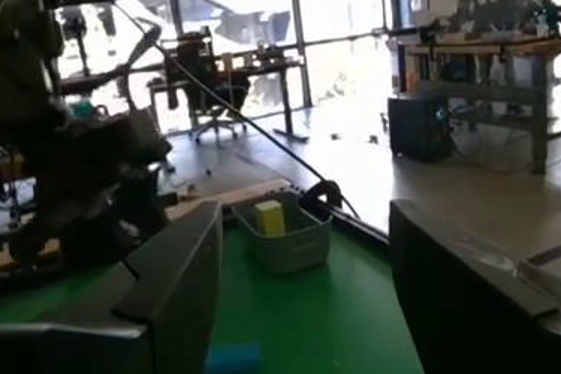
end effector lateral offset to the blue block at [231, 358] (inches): 1.5 to the left
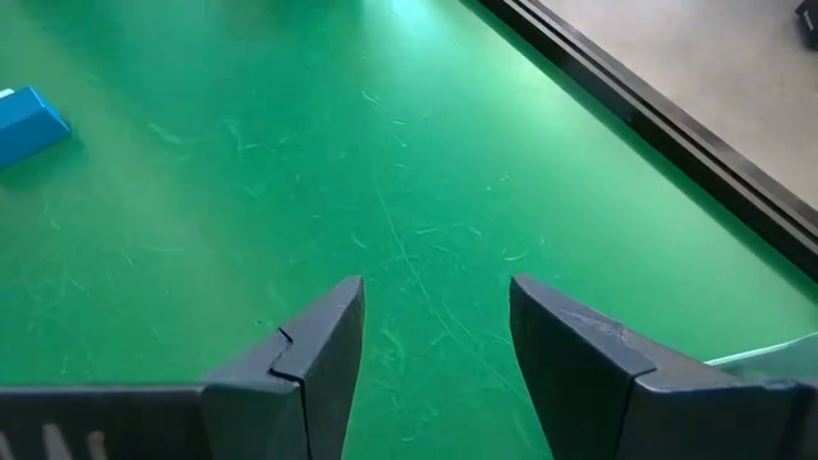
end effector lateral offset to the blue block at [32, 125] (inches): 11.0 to the left
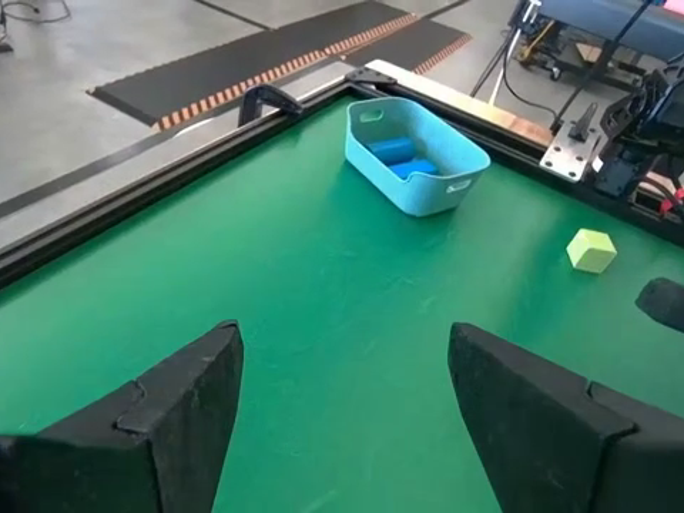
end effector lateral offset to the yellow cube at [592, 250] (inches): 10.7 to the right
